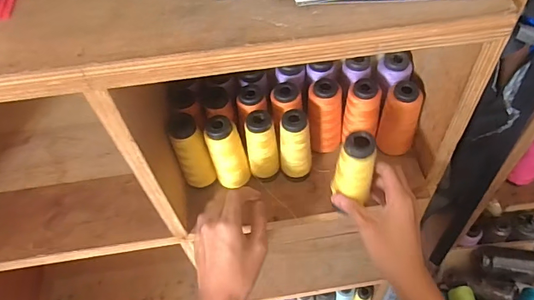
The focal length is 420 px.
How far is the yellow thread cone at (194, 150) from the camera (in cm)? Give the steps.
Opposite edges: (175, 112), (205, 187)
Physical size ≈ 10.2 cm
Apparent size = √((205 - 175)² + (187 - 112)²) = 81 px
Distance from the camera = focal length · physical size / apparent size = 420 · 10.2 / 81 = 52.9 cm
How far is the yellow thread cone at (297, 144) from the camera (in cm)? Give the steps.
Opposite edges: (293, 108), (297, 180)
Physical size ≈ 9.1 cm
Apparent size = √((297 - 293)² + (180 - 108)²) = 72 px
Distance from the camera = focal length · physical size / apparent size = 420 · 9.1 / 72 = 53.1 cm
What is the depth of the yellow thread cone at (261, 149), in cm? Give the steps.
Opposite edges: (256, 110), (266, 179)
Physical size ≈ 8.9 cm
Apparent size = √((266 - 256)² + (179 - 110)²) = 70 px
Distance from the camera = focal length · physical size / apparent size = 420 · 8.9 / 70 = 53.4 cm
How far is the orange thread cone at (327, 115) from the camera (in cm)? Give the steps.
Opposite edges: (324, 77), (324, 153)
Physical size ≈ 10.1 cm
Apparent size = 153 - 77 = 76 px
Distance from the camera = focal length · physical size / apparent size = 420 · 10.1 / 76 = 55.8 cm
